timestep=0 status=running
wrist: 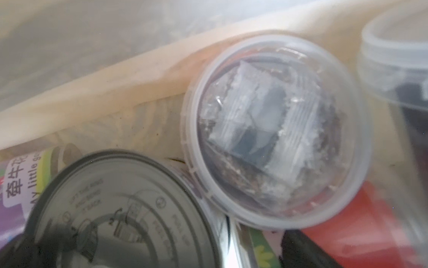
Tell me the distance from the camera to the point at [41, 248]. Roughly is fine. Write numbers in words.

three inches

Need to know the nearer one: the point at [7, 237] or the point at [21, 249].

the point at [21, 249]

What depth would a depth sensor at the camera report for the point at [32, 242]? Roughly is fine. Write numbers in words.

three inches

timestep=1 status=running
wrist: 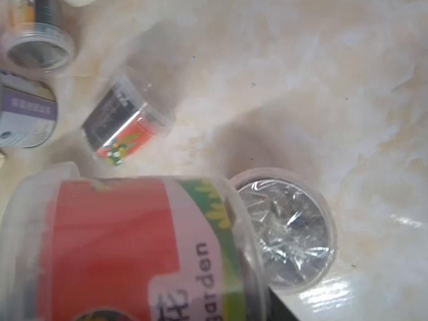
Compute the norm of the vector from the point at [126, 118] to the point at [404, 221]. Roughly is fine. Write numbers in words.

nine inches

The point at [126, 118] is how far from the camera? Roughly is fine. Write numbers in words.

eight inches

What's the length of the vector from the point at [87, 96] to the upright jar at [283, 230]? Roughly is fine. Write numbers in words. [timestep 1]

nine inches

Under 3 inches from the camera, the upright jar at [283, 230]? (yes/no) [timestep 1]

no

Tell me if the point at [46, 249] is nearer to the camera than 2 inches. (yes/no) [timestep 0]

no

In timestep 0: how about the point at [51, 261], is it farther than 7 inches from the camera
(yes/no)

no

